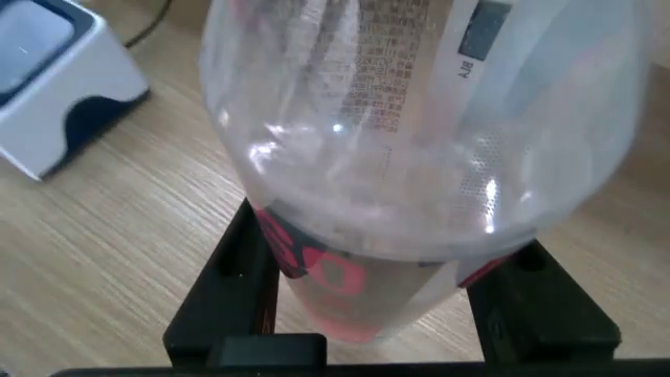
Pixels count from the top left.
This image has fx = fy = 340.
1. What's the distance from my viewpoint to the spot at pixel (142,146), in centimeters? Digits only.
25.2
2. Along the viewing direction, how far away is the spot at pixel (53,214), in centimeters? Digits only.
22.4
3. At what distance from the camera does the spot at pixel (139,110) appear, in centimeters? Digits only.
26.7
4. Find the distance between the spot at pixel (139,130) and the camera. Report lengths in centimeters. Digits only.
25.8
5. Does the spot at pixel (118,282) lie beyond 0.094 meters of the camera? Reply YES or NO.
YES.
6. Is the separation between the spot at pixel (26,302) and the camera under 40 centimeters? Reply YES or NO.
YES.
